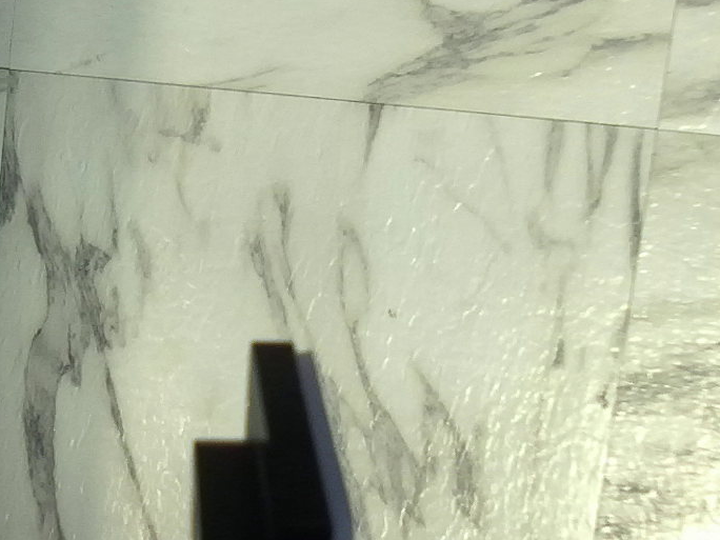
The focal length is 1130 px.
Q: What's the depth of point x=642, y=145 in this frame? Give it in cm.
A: 57.4 centimetres
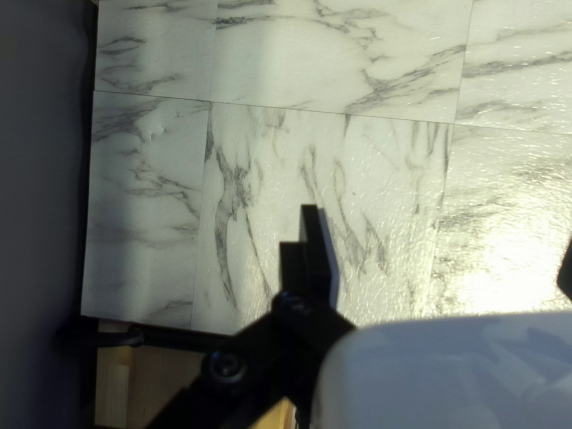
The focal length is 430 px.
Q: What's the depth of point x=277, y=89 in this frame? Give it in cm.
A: 55.0 centimetres
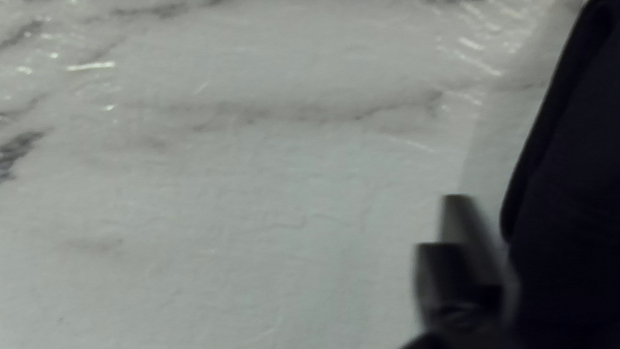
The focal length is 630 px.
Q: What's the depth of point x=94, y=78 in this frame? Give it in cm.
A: 17.8 centimetres
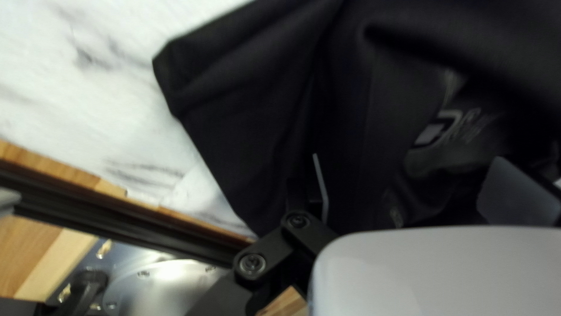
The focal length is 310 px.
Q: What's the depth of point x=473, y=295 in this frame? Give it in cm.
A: 6.3 centimetres
